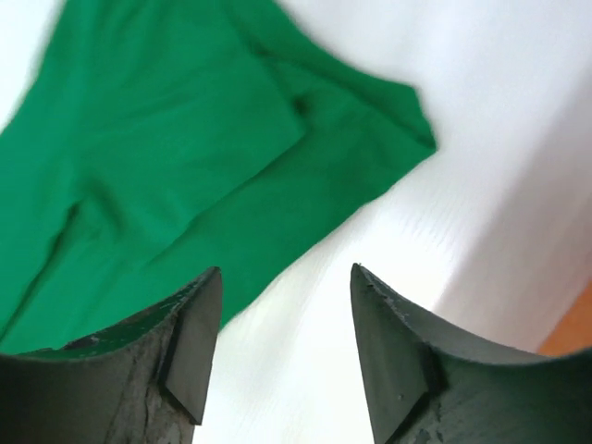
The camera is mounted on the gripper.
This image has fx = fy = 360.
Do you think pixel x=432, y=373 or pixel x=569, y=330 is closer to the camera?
pixel x=432, y=373
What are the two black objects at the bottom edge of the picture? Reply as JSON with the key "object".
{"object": "gripper fingers"}
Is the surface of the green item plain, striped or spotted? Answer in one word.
Plain
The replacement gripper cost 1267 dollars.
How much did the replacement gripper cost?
The replacement gripper cost 1267 dollars.
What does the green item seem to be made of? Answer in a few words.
Soft cloth or fabric
